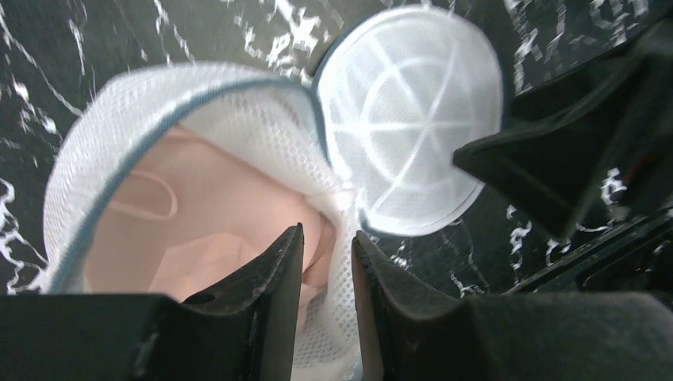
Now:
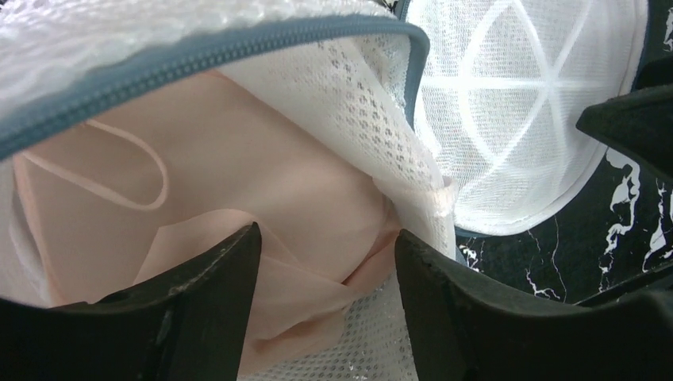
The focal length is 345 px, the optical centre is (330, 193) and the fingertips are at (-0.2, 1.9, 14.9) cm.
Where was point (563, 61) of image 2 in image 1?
[435, 109]
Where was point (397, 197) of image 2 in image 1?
[320, 206]
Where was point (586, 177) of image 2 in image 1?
[478, 190]
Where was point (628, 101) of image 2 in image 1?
[477, 145]
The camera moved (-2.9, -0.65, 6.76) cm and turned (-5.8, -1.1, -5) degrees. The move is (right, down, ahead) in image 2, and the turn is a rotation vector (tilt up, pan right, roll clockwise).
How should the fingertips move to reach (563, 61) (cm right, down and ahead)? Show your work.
In image 1: (435, 109)
Lens distortion: small
Corrected for the turn = (435, 109) rotated by (5.8, 1.1, 5) degrees = (454, 81)
Disparity in x = 454 - 563 = -109 px
Pixels from centre = 454 - 330 = 124 px
Depth = (focal length × move right - pixels from centre × move ahead) / disparity = (345 × (-2.9) - 124 × 6.76) / (-109) = (-1000.5 - 838.24) / (-109) = -1838.74 / (-109) = 16.9 cm
Right of the camera ≈ 11.6 cm
Down from the camera ≈ -6.6 cm
Offset = (right, down, depth) - fingertips = (11.6, -6.6, 16.9) - (-0.2, 1.9, 14.9) = (11.8, -8.5, 2.0) cm
Would the fingertips close on that exact spot? no
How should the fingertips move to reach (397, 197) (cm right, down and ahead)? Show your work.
In image 1: (320, 206)
Lens distortion: small
Corrected for the turn = (320, 206) rotated by (5.8, 1.1, 5) degrees = (327, 170)
Disparity in x = 327 - 397 = -70 px
Pixels from centre = 327 - 330 = -3 px
Depth = (focal length × move right - pixels from centre × move ahead) / disparity = (345 × (-2.9) - (-3) × 6.76) / (-70) = (-1000.5 - (-20.28)) / (-70) = -980.22 / (-70) = 14.0 cm
Right of the camera = (x - centre x) × depth / focal length = (397 - 330) × 14.0 / 345 = 2.7 cm
Down from the camera = (y - centre y) × depth / focal length = (197 - 193) × 14.0 / 345 = 0.2 cm
Offset = (right, down, depth) - fingertips = (2.7, 0.2, 14.0) - (-0.2, 1.9, 14.9) = (2.9, -1.7, -0.9) cm
Would the fingertips close on that exact spot? maybe
